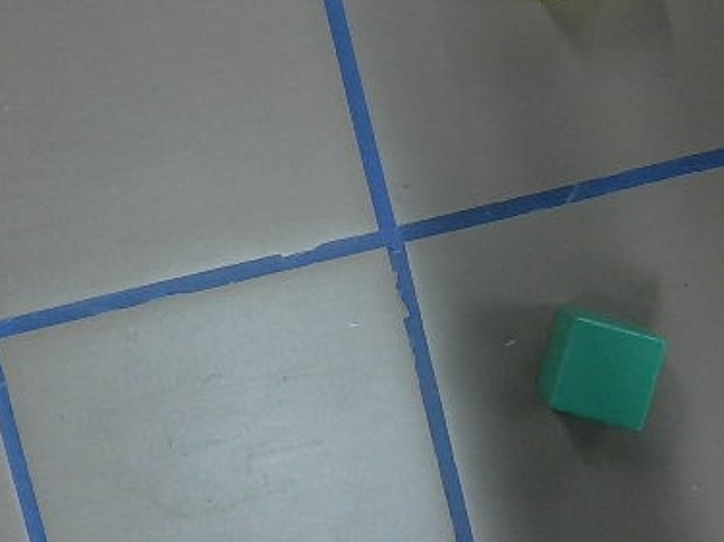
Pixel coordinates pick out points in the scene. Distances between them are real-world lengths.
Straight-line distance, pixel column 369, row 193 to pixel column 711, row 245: 194 millimetres.
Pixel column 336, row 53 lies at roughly 494 millimetres from the camera.
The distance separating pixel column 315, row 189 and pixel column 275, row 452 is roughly 153 millimetres.
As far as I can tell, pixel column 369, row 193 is 501 millimetres from the camera.
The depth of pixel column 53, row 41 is 503 millimetres.
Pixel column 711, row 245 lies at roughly 492 millimetres from the camera.
